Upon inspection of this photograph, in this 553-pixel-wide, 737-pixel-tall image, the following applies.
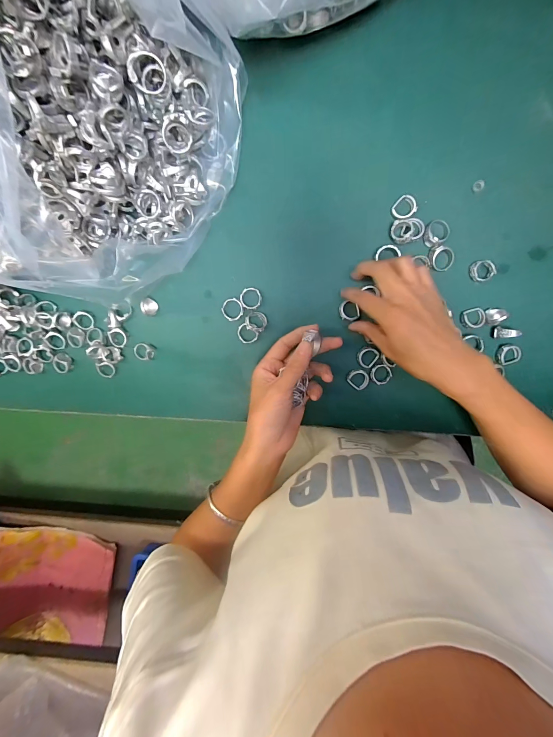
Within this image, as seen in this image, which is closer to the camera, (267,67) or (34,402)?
(267,67)

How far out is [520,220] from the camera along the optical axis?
334 mm

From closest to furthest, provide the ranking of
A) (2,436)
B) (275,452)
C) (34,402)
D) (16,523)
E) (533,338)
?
(275,452) → (533,338) → (34,402) → (16,523) → (2,436)

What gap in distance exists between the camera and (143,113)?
0.276 meters

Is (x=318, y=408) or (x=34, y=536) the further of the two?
(x=34, y=536)

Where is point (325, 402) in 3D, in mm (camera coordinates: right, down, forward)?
(58, 40, 366)

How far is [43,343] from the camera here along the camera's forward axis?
357 mm

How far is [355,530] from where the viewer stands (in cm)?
20.2

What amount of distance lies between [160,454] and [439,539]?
1108mm

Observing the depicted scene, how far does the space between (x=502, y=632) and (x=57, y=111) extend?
471 mm

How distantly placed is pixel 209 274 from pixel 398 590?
32.4cm

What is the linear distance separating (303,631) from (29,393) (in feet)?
1.306

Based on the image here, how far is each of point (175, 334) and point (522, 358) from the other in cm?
39.9

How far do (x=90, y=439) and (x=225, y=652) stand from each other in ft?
4.081

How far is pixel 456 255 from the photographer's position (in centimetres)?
33.1

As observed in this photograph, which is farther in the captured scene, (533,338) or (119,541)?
(119,541)

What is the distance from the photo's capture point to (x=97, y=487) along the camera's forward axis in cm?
121.4

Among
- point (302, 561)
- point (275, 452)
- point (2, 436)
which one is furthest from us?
point (2, 436)

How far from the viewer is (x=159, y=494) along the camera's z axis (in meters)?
1.166

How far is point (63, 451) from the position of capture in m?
1.211

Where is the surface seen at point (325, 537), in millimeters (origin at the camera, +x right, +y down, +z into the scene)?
(32, 110, 202)

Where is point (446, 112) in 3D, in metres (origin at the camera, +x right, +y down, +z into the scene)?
(0.175, -0.264, 0.318)

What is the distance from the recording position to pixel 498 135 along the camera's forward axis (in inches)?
12.62
